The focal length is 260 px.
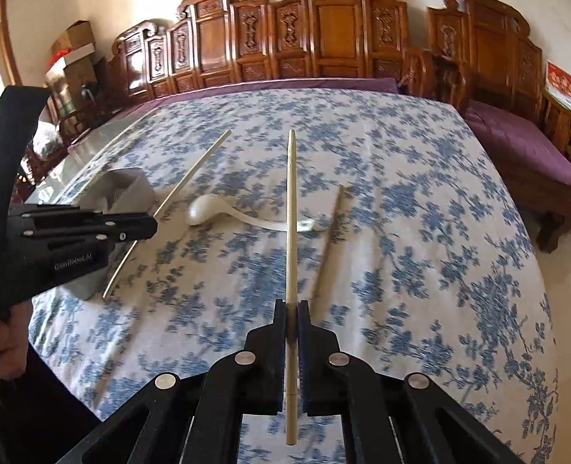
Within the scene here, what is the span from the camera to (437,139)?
1.299ft

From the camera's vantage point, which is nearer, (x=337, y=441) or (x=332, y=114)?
(x=337, y=441)

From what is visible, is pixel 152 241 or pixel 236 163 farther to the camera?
pixel 236 163

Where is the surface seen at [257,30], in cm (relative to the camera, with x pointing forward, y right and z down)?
(105.8, -15.4, -109.5)

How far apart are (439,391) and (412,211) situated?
0.850ft

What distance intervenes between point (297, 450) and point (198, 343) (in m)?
0.126

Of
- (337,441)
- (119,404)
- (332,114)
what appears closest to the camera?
(337,441)

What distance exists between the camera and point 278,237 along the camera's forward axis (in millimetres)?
278

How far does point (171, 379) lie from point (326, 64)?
137.6 centimetres

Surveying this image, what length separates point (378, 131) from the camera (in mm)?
424

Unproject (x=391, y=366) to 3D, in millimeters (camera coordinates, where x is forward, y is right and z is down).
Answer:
(170, 85, 106)

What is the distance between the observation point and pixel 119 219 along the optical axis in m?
0.158

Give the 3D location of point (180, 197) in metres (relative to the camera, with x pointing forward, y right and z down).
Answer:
(0.357, -0.157, -0.053)

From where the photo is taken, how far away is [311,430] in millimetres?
145

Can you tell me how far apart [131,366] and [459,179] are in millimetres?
479

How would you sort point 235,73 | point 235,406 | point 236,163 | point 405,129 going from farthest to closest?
point 235,73
point 405,129
point 236,163
point 235,406

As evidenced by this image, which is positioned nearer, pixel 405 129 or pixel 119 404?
pixel 119 404

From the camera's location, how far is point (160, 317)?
0.226m

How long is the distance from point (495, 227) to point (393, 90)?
89.0cm

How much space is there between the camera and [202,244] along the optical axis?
0.285 m

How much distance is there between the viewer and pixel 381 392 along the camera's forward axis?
58mm

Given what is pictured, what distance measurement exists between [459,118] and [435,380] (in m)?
0.592

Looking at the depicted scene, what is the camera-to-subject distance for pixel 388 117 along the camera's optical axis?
1.540ft
